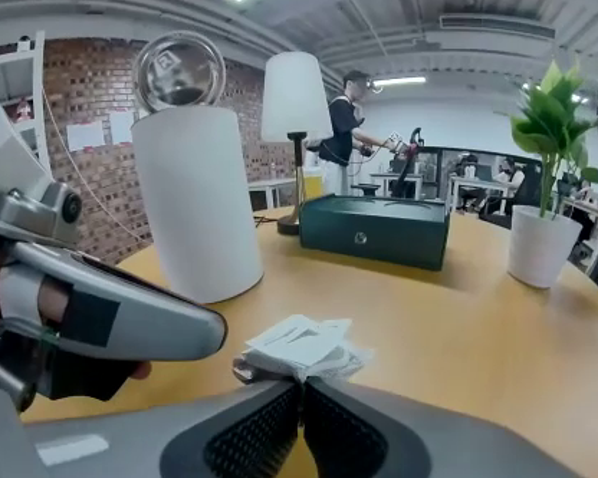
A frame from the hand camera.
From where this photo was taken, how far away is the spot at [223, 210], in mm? Around 236 millimetres.
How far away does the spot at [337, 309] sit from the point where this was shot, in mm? Maybe 219 millimetres.
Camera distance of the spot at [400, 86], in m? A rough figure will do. 3.82 metres.
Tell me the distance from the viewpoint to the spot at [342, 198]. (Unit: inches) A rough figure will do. It's about 18 inches away.
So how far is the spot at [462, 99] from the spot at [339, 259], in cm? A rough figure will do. The distance is about 503 centimetres.
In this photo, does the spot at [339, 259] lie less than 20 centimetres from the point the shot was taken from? No
